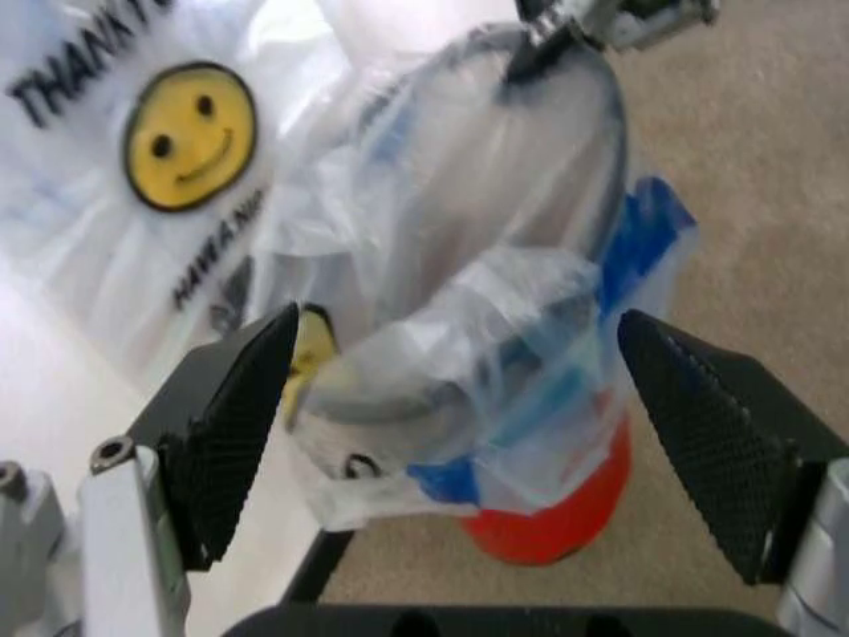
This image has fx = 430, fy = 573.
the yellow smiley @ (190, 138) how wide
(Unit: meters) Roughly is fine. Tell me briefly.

The estimated width of the yellow smiley @ (190, 138) is 0.11 m.

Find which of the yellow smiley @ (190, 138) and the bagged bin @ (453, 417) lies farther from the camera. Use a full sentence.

Looking at the yellow smiley @ (190, 138) and the bagged bin @ (453, 417), the one further back is the yellow smiley.

